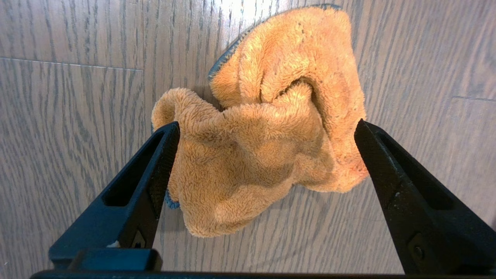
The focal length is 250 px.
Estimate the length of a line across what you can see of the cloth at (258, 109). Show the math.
True size ~ 12.6 cm
Edge pixels: (234, 40), (288, 191)
Size in pixels = sqrt((288 - 234)**2 + (191 - 40)**2) = 160 px
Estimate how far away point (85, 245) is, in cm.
6.1
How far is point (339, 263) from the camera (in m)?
0.268
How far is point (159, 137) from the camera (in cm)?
10.8
